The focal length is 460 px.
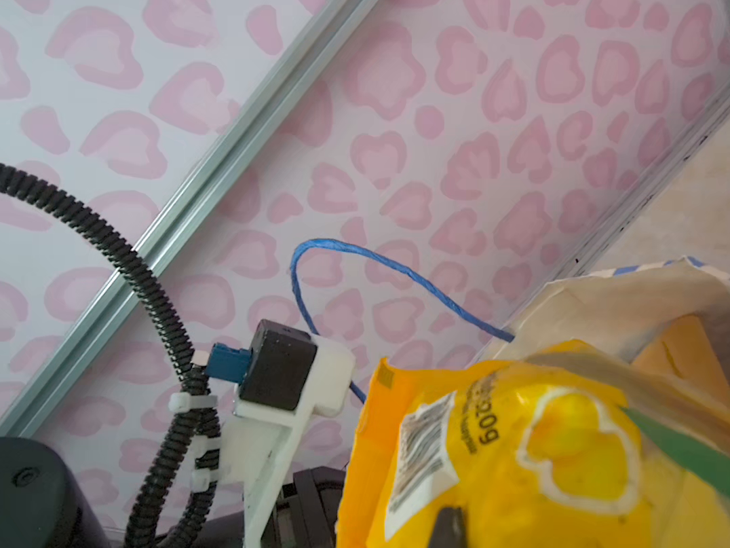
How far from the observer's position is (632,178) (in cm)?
59.3

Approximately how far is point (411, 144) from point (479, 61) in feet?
0.374

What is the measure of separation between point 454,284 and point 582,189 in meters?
0.218

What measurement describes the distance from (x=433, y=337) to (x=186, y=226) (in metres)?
0.342

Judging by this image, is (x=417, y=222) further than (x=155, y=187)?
Yes

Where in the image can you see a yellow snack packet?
(555, 498)

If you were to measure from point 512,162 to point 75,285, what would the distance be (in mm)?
488

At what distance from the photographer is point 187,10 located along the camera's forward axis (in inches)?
17.06

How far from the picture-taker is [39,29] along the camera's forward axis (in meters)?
0.427

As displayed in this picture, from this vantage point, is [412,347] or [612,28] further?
[412,347]

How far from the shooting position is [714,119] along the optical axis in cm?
51.0

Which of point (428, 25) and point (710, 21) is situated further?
point (710, 21)

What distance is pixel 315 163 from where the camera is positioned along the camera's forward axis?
512mm

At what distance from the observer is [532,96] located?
1.693ft

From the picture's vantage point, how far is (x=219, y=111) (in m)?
0.473

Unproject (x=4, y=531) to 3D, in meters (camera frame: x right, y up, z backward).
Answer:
(-0.104, -0.072, -0.161)

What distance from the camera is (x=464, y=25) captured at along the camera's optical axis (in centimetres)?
47.0

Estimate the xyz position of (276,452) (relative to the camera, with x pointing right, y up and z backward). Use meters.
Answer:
(-0.037, -0.074, -0.216)
